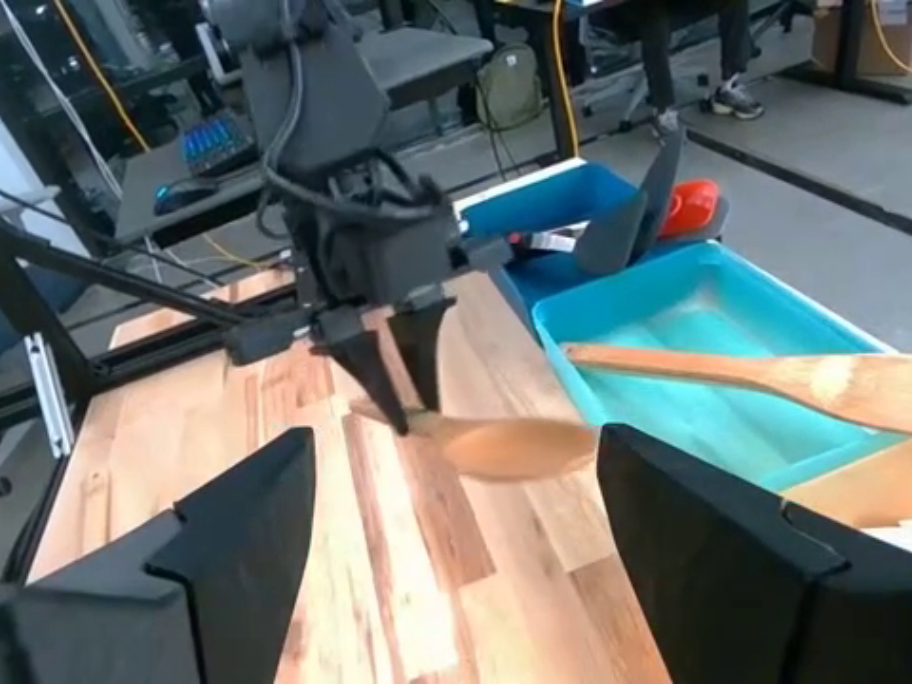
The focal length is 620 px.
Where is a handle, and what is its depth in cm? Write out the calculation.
Position in the image: (645, 361)
Edge pixels: (564, 352), (764, 374)
Apparent size = √((764 − 564)² + (374 − 352)²) = 201 px
Actual size ≈ 16.8 cm
Depth = focal length × actual size ÷ apparent size = 620 × 16.8 ÷ 201 = 51.8 cm
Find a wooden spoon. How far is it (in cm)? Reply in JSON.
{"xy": [508, 449], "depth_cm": 25.7}
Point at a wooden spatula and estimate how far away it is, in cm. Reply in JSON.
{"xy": [901, 392], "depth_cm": 35.9}
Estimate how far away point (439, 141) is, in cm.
360.4
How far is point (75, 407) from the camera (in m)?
0.779
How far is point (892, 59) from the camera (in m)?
2.602
